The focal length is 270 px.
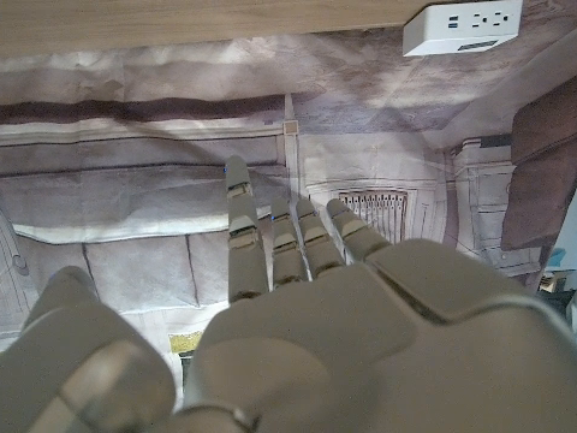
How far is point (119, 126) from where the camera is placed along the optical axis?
466 millimetres

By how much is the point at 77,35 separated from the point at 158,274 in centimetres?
38.6

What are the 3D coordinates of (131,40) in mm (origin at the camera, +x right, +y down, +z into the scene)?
(-261, -267, 429)

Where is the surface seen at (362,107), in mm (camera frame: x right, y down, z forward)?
(131, -180, 505)

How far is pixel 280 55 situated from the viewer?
1.641 ft

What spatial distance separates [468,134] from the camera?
54.6cm

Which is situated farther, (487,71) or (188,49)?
(487,71)

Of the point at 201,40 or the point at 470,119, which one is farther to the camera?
the point at 470,119

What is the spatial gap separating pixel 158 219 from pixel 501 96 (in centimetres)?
66.6

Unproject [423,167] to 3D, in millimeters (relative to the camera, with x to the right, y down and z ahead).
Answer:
(249, -83, 529)

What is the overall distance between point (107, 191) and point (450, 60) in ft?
2.154

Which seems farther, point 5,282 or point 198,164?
point 5,282

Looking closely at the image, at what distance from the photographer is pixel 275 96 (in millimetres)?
520

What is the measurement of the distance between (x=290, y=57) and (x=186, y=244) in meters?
0.369

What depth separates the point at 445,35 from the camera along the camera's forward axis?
42.6cm

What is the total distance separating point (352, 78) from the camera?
0.497m

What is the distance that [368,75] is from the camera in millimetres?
499

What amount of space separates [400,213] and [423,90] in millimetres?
209

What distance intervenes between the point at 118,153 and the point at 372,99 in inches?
18.39

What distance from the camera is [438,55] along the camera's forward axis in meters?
0.516

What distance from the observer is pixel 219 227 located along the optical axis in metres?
0.492
